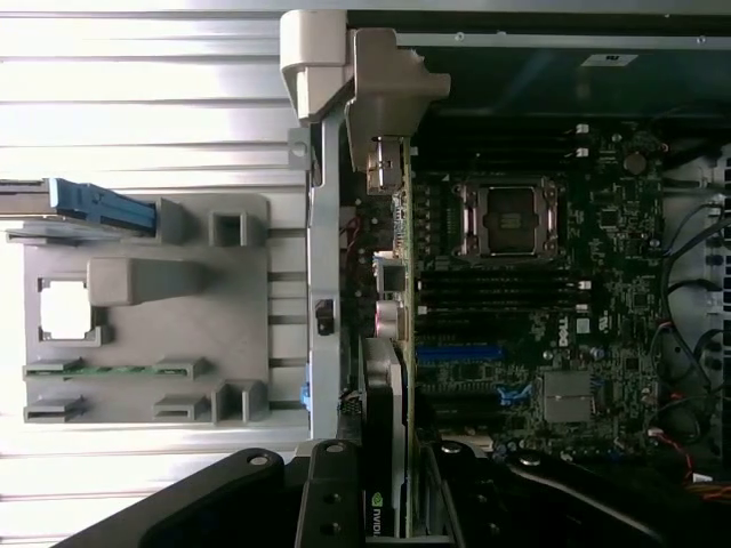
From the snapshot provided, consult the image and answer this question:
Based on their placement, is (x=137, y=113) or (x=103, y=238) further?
(x=137, y=113)

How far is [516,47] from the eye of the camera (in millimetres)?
251

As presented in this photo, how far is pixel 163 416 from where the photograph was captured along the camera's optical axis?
38.8 cm

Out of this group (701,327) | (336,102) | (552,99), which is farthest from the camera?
(701,327)

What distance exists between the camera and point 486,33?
249 millimetres

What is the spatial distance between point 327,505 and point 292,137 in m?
0.221

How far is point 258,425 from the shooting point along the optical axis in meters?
0.416

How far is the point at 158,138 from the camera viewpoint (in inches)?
16.19

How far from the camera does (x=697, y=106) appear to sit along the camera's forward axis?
0.366 metres

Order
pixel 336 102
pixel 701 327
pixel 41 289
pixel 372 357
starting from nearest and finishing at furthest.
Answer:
1. pixel 372 357
2. pixel 336 102
3. pixel 41 289
4. pixel 701 327

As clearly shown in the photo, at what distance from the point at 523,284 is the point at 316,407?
23.6cm

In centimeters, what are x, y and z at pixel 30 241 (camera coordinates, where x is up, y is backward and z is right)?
(3.2, -37.1, -27.9)

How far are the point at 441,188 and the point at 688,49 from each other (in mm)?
192

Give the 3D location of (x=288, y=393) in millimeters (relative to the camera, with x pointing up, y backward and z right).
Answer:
(-106, -418, -71)

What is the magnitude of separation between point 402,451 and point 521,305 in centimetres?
30.1

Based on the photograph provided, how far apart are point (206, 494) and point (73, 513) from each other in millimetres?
447

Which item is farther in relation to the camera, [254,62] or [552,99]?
[254,62]

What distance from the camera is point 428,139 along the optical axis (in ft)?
1.290

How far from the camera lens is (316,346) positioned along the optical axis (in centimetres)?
24.9

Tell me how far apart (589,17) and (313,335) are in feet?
0.773

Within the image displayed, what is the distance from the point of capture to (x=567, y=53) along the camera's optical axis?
27.7cm

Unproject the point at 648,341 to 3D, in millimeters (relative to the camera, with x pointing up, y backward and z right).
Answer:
(-57, -408, 260)

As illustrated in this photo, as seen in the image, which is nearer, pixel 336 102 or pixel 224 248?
pixel 336 102
